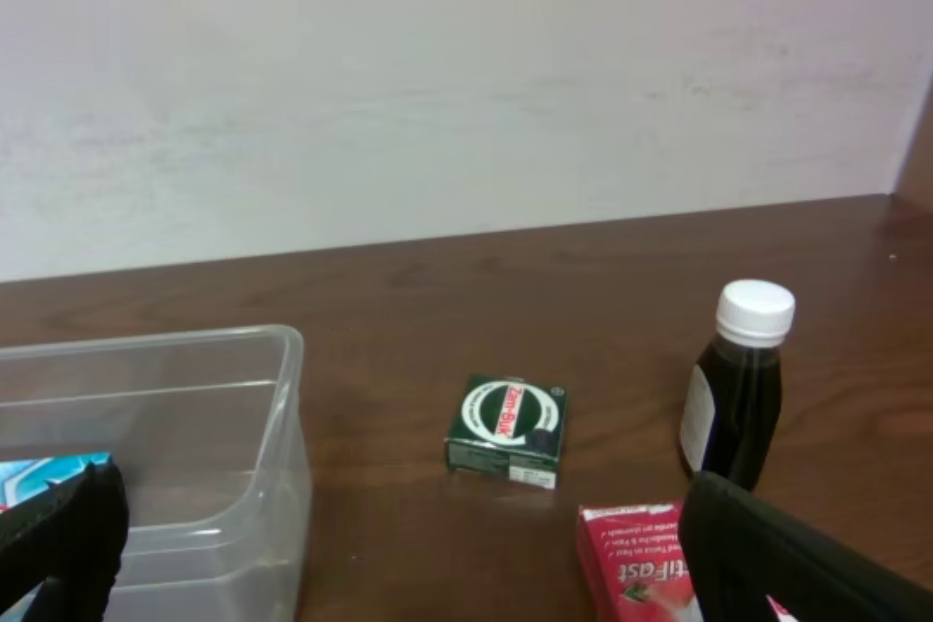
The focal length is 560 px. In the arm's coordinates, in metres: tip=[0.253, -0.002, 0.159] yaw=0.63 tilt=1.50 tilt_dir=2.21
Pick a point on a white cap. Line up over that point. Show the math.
White cap: pixel (755, 313)
Going straight down, the gripper lands: below the picture
Error right in the picture: about 0.148 m
Error up in the picture: about 0.151 m
Picture right, in the arm's axes = (cos(yaw), sin(yaw)) = (cos(0.63), sin(0.63)) = (0.808, 0.589)
Picture up, in the arm's axes = (-sin(yaw), cos(yaw)) = (-0.589, 0.808)
Move = error right * picture right + error up * picture up = 0.148 * (0.808, 0.589) + 0.151 * (-0.589, 0.808) = (0.031, 0.209) m
New position = tip + move = (0.253, -0.002) + (0.031, 0.209) = (0.284, 0.207) m
Distance to move = sqrt(0.031^2 + 0.209^2) = 0.211 m
Lined up before the move (within 0.02 m)? 0.211 >= 0.02, so no
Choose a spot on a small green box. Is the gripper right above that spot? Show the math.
Small green box: pixel (508, 422)
Going straight down, the gripper lands: below the picture
Error right in the picture: about 0.041 m
Error up in the picture: about 0.185 m
Picture right, in the arm's axes = (cos(yaw), sin(yaw)) = (cos(0.63), sin(0.63)) = (0.808, 0.589)
Picture up, in the arm's axes = (-sin(yaw), cos(yaw)) = (-0.589, 0.808)
Move = error right * picture right + error up * picture up = 0.041 * (0.808, 0.589) + 0.185 * (-0.589, 0.808) = (-0.076, 0.174) m
New position = tip + move = (0.253, -0.002) + (-0.076, 0.174) = (0.177, 0.172) m
Distance to move = sqrt((-0.076)^2 + 0.174^2) = 0.190 m
Lined up (within 0.02 m)? 0.190 >= 0.02, so no
